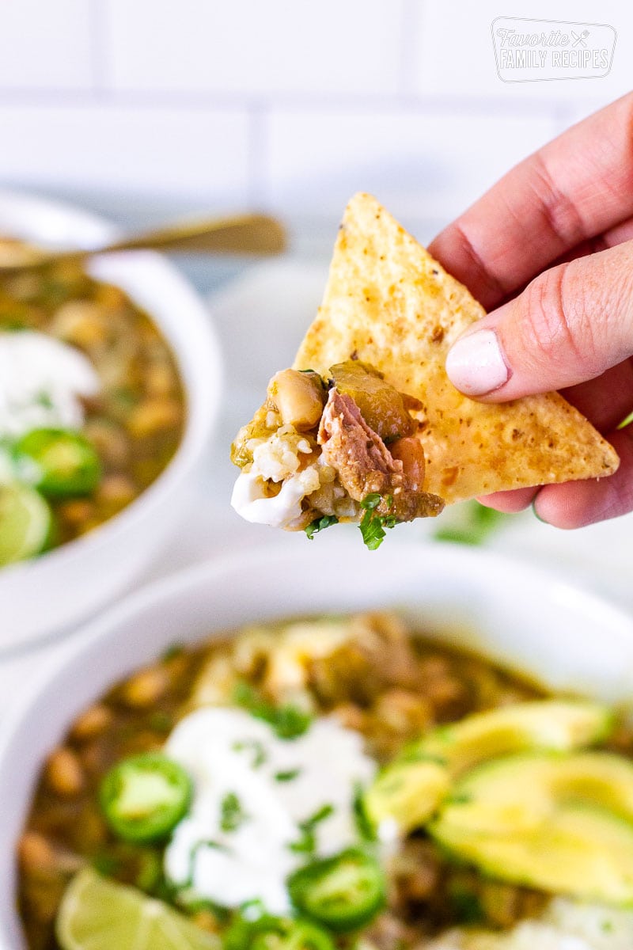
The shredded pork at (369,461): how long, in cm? About 2.5 centimetres.
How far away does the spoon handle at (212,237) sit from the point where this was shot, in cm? That's 52.5 centimetres.
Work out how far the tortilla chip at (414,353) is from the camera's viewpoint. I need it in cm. Close to 29.9 centimetres.
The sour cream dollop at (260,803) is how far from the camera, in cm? It's 37.9 centimetres away.
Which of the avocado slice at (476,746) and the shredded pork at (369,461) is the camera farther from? Looks like the avocado slice.
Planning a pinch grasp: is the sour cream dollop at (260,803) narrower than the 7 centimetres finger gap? yep
